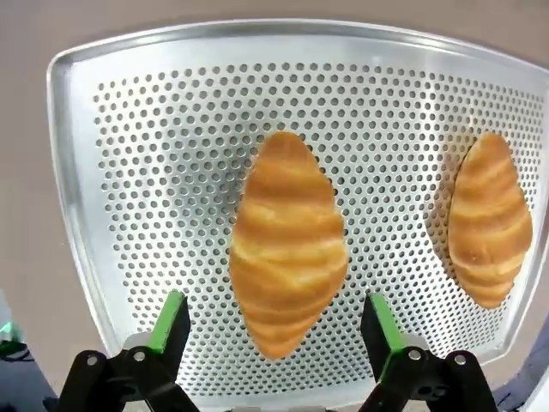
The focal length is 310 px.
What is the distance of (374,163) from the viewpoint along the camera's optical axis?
190mm

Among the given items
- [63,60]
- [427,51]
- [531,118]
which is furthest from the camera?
[531,118]

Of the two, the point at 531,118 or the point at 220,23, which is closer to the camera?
the point at 220,23

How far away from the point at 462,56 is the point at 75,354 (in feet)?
1.296

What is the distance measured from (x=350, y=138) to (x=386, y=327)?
0.117 meters

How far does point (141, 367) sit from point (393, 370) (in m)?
0.079

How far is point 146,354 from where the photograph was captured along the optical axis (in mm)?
88

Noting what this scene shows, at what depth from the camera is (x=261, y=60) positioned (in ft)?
0.537

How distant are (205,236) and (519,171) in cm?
25.4

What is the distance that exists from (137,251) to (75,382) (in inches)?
5.15

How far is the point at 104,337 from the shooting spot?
20.0 centimetres

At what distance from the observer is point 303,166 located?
15.8 centimetres

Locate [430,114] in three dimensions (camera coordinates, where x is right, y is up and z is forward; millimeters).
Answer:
(104, 65, 184)

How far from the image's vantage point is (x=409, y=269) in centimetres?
21.8

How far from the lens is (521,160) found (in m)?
0.200

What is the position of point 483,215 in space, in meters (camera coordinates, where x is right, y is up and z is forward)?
(0.137, -0.002, 0.173)

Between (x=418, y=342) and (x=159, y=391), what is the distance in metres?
0.087

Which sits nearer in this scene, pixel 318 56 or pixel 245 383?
pixel 318 56

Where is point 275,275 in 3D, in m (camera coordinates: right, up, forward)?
(0.000, -0.033, 0.156)

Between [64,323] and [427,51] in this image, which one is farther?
[64,323]

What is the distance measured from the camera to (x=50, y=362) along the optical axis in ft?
0.722

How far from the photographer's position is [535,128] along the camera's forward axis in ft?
0.630

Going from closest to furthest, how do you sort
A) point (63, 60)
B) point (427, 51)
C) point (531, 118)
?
1. point (63, 60)
2. point (427, 51)
3. point (531, 118)
